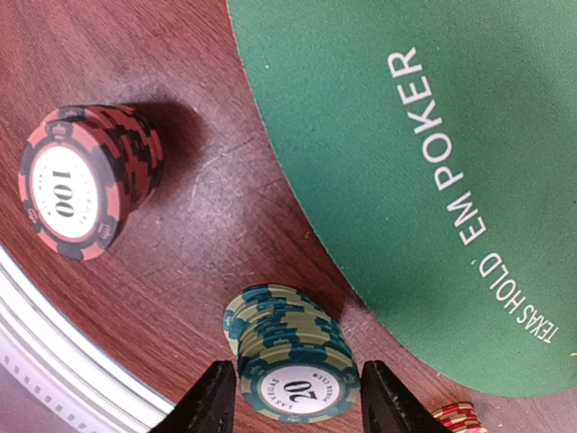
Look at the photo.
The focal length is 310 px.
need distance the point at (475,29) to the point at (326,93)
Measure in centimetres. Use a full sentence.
As the crow flies, the point at (475,29) to the point at (326,93) is 6 centimetres.
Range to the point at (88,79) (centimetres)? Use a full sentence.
The point at (88,79) is at a depth of 9 centimetres.
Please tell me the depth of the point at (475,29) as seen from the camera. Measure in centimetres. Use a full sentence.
The camera sees the point at (475,29) at a depth of 8 centimetres.
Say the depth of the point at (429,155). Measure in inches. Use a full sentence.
The distance from the camera to the point at (429,155) is 4 inches.
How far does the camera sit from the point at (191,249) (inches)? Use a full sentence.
The distance from the camera to the point at (191,249) is 4 inches.
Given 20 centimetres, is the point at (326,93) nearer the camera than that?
yes
